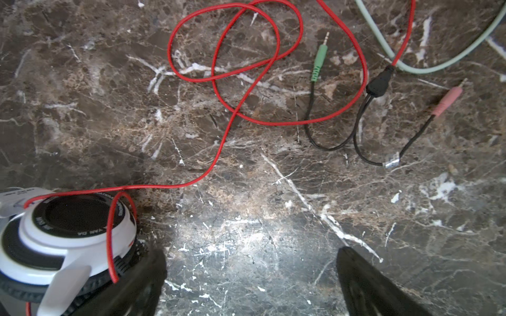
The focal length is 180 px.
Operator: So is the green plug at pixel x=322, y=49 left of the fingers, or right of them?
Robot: right
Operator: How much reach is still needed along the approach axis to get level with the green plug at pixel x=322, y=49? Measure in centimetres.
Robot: 14.6
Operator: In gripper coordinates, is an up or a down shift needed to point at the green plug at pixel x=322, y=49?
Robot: up
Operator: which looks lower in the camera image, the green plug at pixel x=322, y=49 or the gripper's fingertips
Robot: the gripper's fingertips
